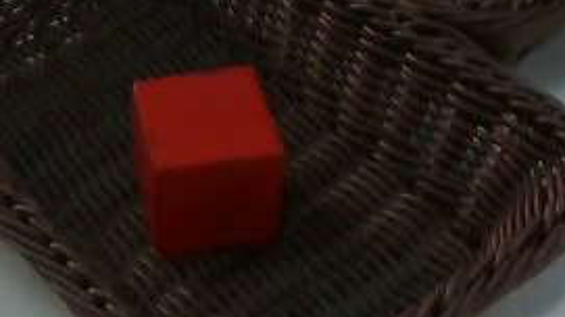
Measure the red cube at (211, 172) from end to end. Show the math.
Real size ≈ 6.7 cm
Edges: (198, 74), (221, 246)
Apparent size = √((221 − 198)² + (246 − 74)²) = 174 px
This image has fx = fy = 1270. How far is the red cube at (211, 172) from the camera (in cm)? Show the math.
Distance from the camera = focal length × real size ÷ apparent size = 1270 × 6.7 ÷ 174 = 48.9 cm
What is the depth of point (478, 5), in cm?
50.2
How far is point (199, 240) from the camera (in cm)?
49.2
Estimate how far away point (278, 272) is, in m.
0.489
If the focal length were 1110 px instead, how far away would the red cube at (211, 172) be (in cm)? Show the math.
Distance from the camera = focal length × real size ÷ apparent size = 1110 × 6.7 ÷ 174 = 42.7 cm
